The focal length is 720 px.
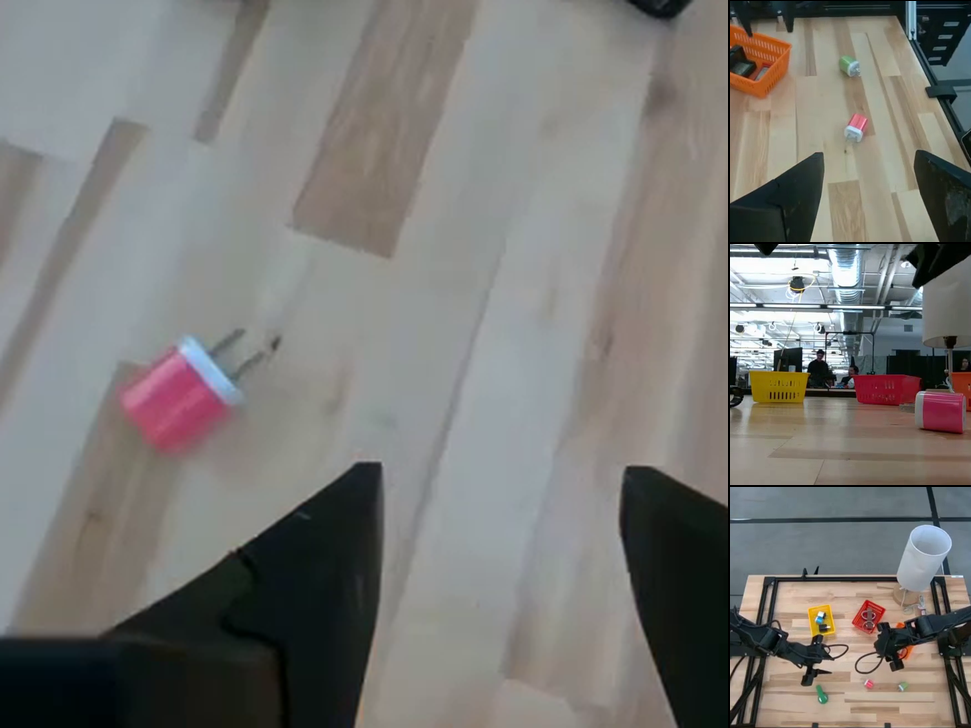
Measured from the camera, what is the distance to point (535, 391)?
292 mm

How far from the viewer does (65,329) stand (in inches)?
11.85

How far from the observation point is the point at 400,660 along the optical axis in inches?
10.54

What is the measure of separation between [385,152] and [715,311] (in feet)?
0.525

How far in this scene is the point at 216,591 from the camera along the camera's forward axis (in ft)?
0.224

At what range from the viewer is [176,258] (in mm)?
308

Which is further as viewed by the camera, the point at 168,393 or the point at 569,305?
the point at 569,305

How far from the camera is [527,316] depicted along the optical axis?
0.985 feet

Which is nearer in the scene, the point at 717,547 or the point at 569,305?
the point at 717,547

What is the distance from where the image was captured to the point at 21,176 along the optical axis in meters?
0.317

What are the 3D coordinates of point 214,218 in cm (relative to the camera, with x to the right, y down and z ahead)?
(-6.2, -6.1, 31.2)

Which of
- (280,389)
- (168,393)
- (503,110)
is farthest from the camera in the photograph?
(503,110)

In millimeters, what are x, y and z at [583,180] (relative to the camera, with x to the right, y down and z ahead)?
(98, -82, 315)

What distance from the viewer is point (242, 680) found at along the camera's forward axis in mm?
54

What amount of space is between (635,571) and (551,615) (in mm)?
190

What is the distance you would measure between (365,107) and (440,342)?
11.3 cm

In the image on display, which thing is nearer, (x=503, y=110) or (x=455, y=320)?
(x=455, y=320)

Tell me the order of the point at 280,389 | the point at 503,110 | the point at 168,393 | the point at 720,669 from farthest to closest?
1. the point at 503,110
2. the point at 280,389
3. the point at 168,393
4. the point at 720,669

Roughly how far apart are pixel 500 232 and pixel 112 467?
7.26 inches

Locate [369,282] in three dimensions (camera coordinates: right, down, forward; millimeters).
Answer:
(3, -34, 305)

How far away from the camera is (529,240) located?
0.308m

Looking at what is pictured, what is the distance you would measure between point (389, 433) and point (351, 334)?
0.145 feet
